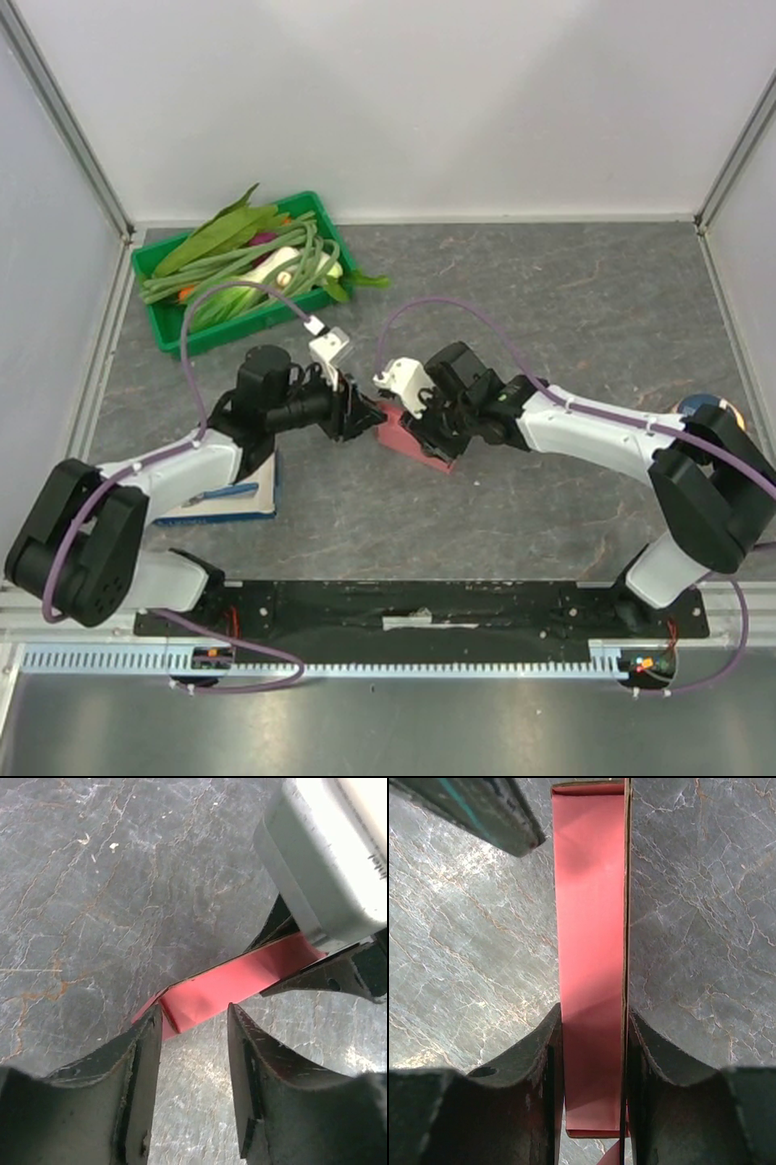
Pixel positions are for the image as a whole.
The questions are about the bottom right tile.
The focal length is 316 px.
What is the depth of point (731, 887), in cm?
17.8
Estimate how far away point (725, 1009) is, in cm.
19.7
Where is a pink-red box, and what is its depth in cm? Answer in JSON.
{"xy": [589, 939], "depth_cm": 10.6}
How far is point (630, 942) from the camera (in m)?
0.186
